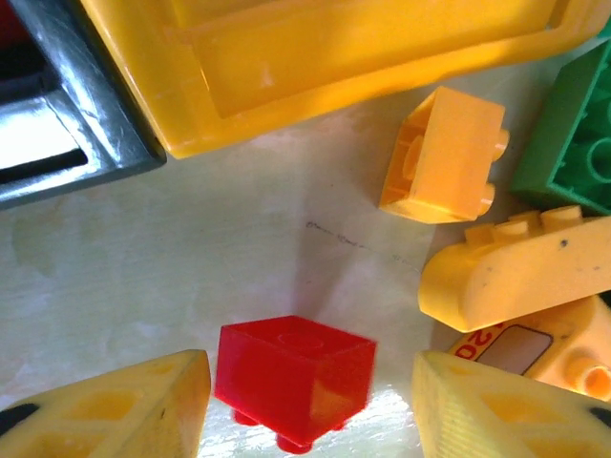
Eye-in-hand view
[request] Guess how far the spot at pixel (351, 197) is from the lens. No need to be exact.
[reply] Approximately 127 mm.
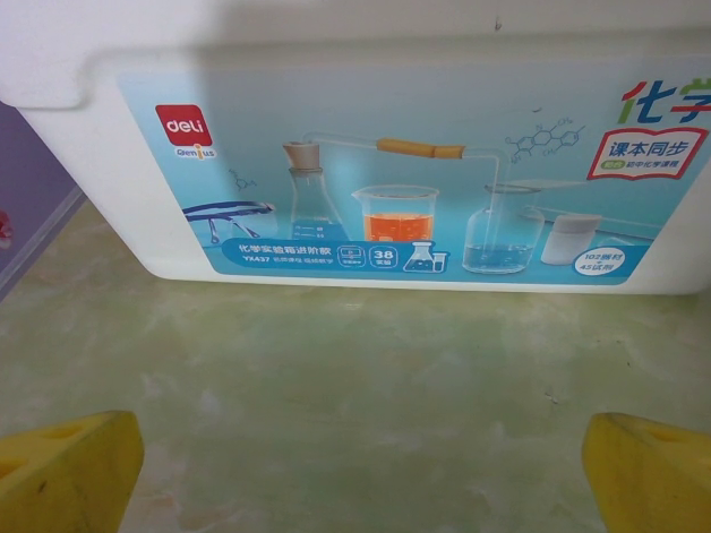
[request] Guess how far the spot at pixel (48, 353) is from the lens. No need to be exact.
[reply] Approximately 206 mm.
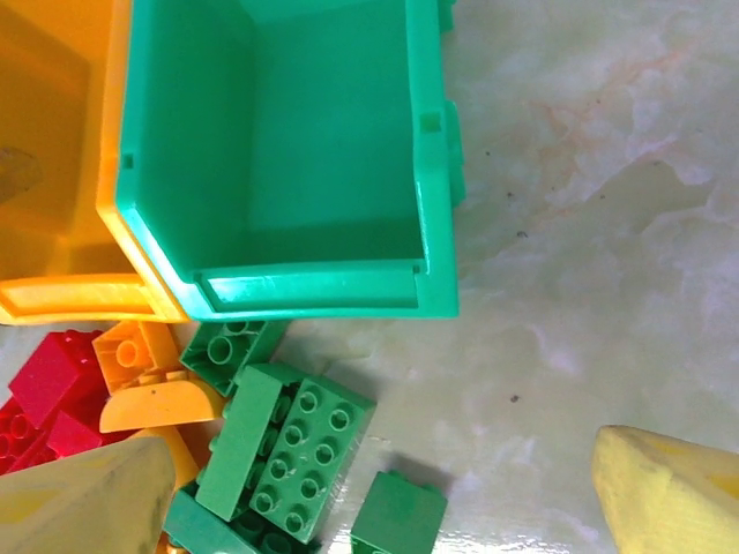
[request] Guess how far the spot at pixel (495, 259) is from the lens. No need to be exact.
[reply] Approximately 203 mm.
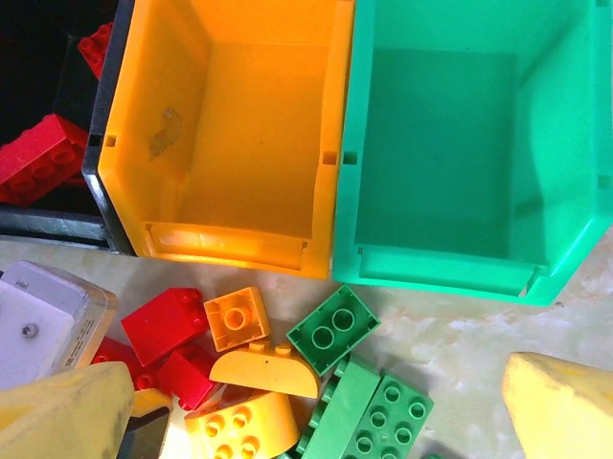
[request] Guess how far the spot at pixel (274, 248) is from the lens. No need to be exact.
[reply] Approximately 212 mm.
